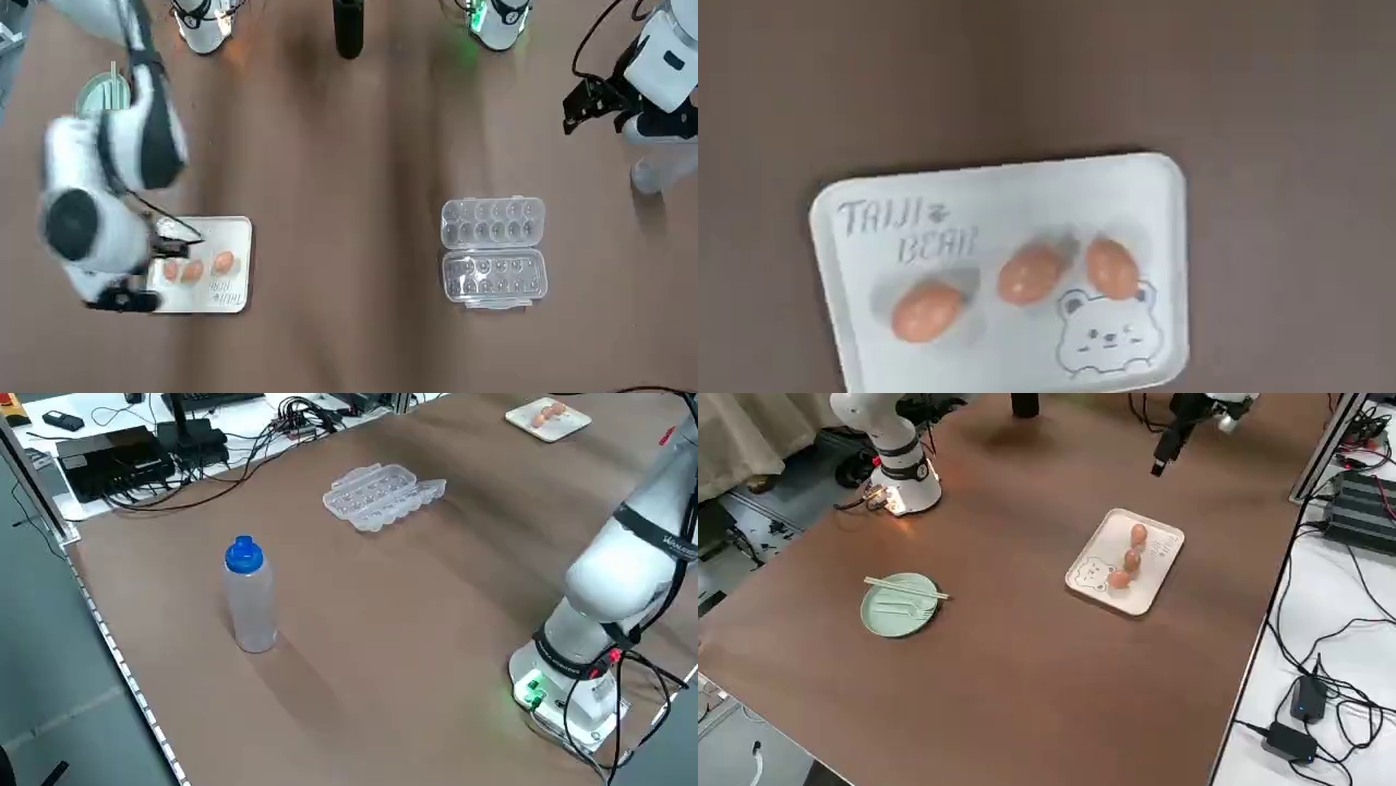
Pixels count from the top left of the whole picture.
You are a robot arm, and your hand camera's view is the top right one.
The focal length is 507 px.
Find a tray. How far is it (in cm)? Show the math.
Position in the image: (865, 380)
Endpoints: (829, 309), (1188, 275)
Apparent size = √((1188 - 829)² + (309 - 275)²) = 361 px
Physical size ≈ 31.4 cm
Distance from the camera = focal length × physical size / apparent size = 507 × 31.4 / 361 = 44.1 cm
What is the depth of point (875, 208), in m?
0.406
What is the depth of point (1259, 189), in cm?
47.2
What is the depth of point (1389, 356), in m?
0.552
